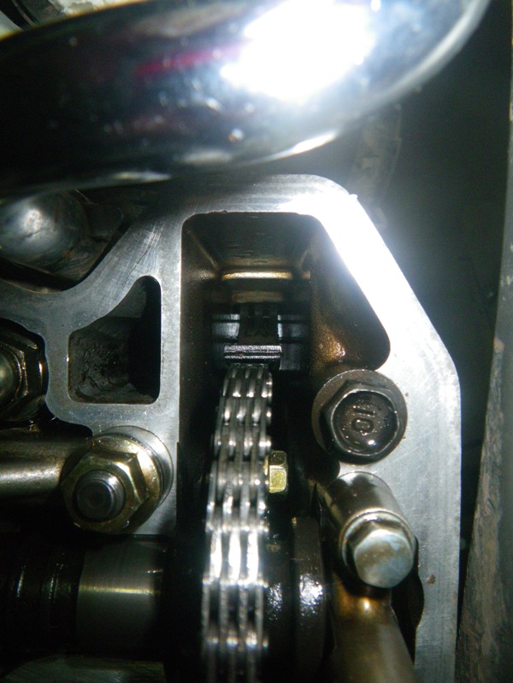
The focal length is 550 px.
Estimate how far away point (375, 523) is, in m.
0.089
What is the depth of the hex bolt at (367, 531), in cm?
9.6
